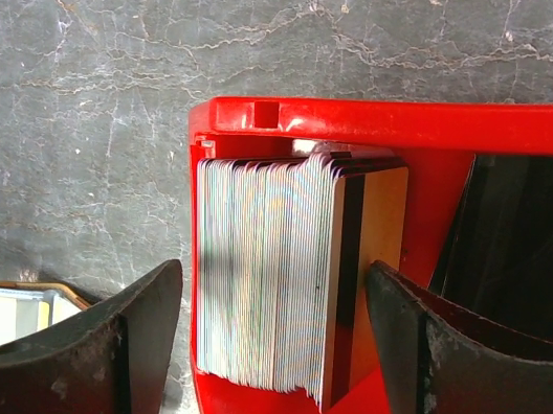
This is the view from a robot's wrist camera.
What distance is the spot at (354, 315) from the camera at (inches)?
Its depth is about 5.7 inches.
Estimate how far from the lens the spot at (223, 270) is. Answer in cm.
Roughly 14.8 centimetres.
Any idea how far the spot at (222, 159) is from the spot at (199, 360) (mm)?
Approximately 80 millimetres.
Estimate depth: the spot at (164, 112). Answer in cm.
I'd estimate 21.3 centimetres.
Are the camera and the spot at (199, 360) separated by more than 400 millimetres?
No.
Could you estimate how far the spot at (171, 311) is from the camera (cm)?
Looks like 13.3 centimetres.
